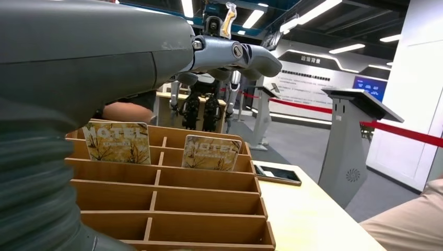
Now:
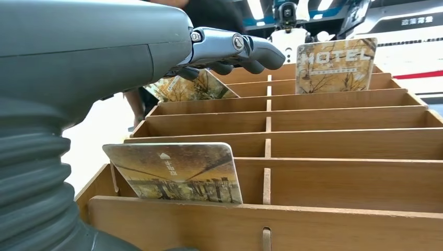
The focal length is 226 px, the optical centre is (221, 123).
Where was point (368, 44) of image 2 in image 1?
[235, 144]
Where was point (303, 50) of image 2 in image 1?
[191, 139]
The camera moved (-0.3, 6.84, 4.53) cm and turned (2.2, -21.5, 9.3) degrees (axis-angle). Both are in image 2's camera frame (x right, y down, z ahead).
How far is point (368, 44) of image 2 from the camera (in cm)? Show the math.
In image 1: (235, 144)
Lens distortion: small
With the camera's turn undone = (235, 144) rotated by (-2.2, 21.5, -9.3) degrees = (331, 145)
Shift in y = 145 - 44 = 101 px
Pixels from centre = 145 - 123 = 22 px
Depth = (focal length * move down - pixels from centre * move ahead) / shift = (226 * 6.84 - 22 * 4.53) / 101 = (1545.84 - 99.66) / 101 = 1446.18 / 101 = 14.3 cm
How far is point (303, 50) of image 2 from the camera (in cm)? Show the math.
In image 1: (191, 139)
Lens distortion: small
With the camera's turn undone = (191, 139) rotated by (-2.2, 21.5, -9.3) degrees = (281, 146)
Shift in y = 146 - 50 = 96 px
Pixels from centre = 146 - 123 = 23 px
Depth = (focal length * move down - pixels from centre * move ahead) / shift = (226 * 6.84 - 23 * 4.53) / 96 = (1545.84 - 104.19) / 96 = 1441.65 / 96 = 15.0 cm
